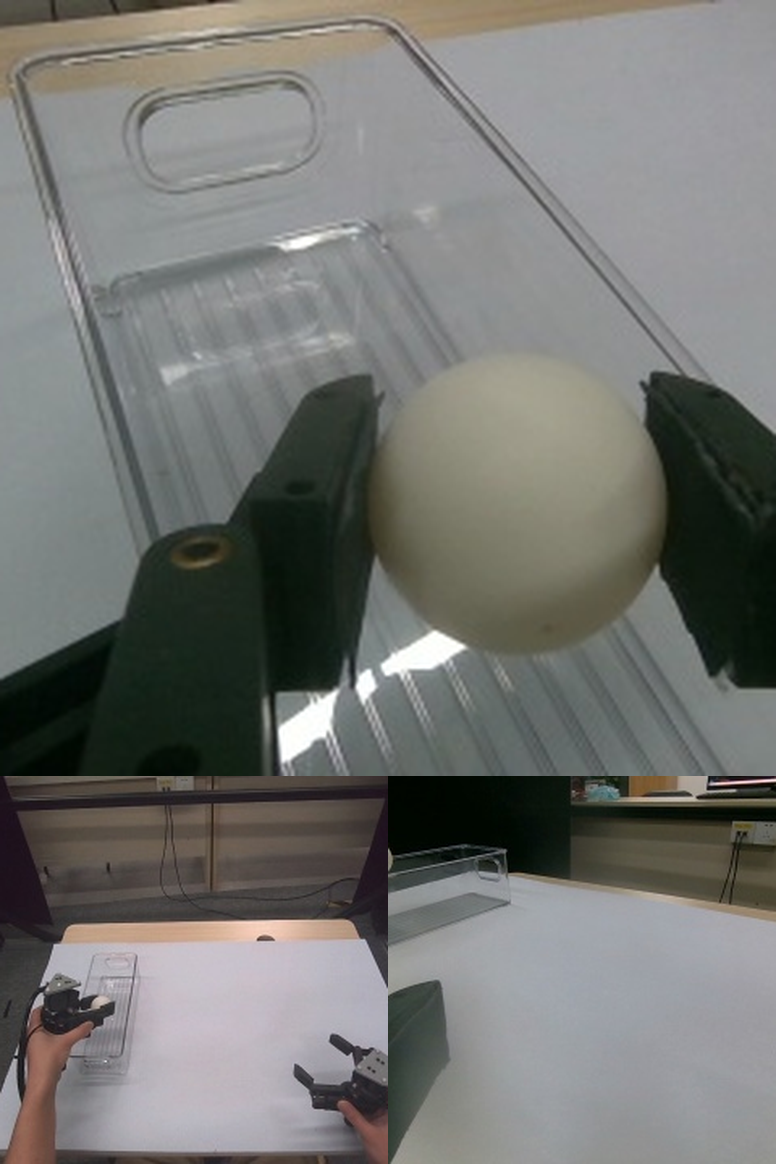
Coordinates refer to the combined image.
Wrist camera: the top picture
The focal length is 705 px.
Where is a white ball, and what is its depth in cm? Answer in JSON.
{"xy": [512, 496], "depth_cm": 7.3}
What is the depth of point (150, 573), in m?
0.07
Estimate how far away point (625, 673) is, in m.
0.17
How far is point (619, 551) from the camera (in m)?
0.08
